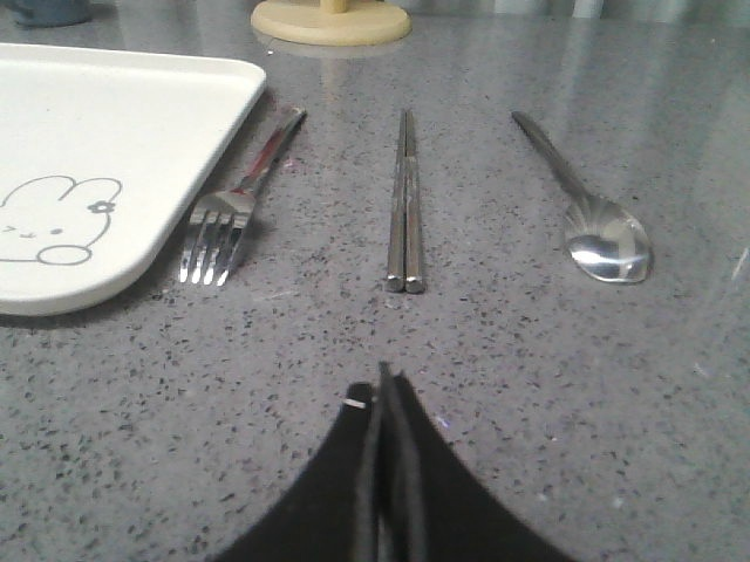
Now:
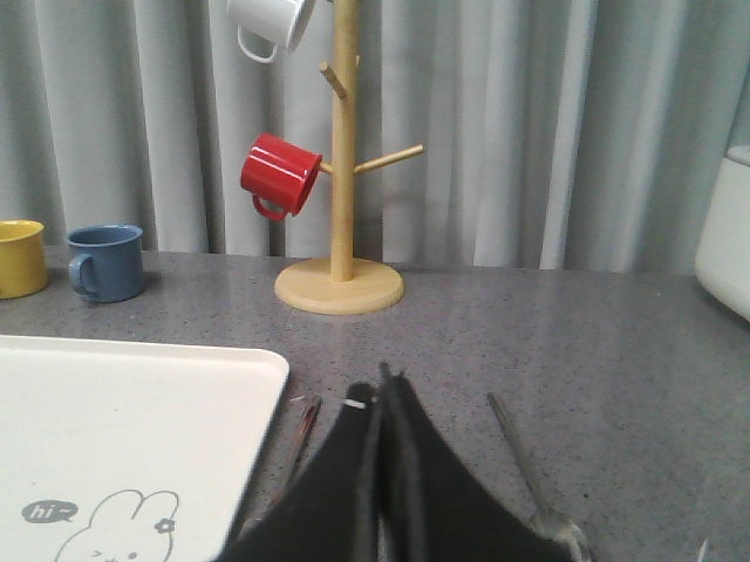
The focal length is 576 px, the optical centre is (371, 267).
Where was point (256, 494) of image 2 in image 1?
[221, 186]
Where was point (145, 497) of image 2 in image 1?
[78, 182]
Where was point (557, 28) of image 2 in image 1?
out of view
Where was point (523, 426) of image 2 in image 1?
[555, 140]
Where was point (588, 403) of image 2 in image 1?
[635, 123]
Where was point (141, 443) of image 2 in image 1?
[76, 137]
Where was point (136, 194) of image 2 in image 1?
out of view
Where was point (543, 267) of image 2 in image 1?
[576, 16]
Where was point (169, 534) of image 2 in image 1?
[106, 214]
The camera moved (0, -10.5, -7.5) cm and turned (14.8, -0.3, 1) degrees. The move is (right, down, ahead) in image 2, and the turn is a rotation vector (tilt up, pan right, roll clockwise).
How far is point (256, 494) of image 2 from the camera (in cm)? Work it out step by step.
In image 1: (221, 186)
Lens distortion: small
With the camera's turn undone = (221, 186) rotated by (-14.8, 0.3, -1) degrees = (224, 338)
Disparity in y = 338 - 494 = -156 px
Pixels from centre = 338 - 267 = 71 px
Depth = (focal length * move down - pixels from centre * move ahead) / disparity = (576 * (-10.5) - 71 * (-7.5)) / (-156) = (-6048 - (-532.5)) / (-156) = -5515.5 / (-156) = 35.4 cm
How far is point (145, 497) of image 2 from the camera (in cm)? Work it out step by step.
In image 1: (78, 182)
Lens distortion: small
With the camera's turn undone = (78, 182) rotated by (-14.8, 0.3, -1) degrees = (83, 337)
Disparity in y = 337 - 497 = -160 px
Pixels from centre = 337 - 267 = 70 px
Depth = (focal length * move down - pixels from centre * move ahead) / disparity = (576 * (-10.5) - 70 * (-7.5)) / (-160) = (-6048 - (-525)) / (-160) = -5523 / (-160) = 34.5 cm
